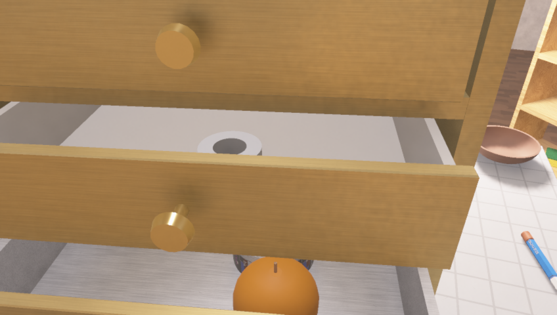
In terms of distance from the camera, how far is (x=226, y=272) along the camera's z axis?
1.362 ft

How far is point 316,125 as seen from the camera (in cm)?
46.3

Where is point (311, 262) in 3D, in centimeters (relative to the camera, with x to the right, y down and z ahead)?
(3.3, 10.5, 41.2)

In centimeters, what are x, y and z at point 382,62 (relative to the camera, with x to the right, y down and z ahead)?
(6.8, -6.2, 27.1)

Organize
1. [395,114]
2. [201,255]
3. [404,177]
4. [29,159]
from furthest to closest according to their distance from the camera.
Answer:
[201,255], [395,114], [29,159], [404,177]

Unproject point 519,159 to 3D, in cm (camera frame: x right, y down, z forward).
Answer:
(33.9, 0.3, 58.1)

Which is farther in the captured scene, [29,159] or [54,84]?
[54,84]

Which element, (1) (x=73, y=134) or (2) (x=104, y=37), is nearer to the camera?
(2) (x=104, y=37)

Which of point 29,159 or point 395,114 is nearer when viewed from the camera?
point 29,159

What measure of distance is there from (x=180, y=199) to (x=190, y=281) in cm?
16.1

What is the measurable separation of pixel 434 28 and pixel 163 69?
0.181 metres

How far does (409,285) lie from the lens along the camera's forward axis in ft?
1.176

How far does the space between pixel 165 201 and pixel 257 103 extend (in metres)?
0.098

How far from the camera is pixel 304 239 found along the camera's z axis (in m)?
0.285

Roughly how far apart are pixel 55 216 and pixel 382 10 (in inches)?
10.42

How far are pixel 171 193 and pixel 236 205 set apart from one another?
0.146 feet

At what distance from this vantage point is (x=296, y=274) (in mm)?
330

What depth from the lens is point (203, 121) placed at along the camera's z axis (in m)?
0.471

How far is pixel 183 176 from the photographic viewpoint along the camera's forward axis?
26.5 centimetres

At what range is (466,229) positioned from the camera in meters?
0.495

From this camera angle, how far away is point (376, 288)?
397mm

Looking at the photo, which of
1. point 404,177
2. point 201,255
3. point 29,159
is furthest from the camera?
point 201,255

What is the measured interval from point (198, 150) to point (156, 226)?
138 millimetres
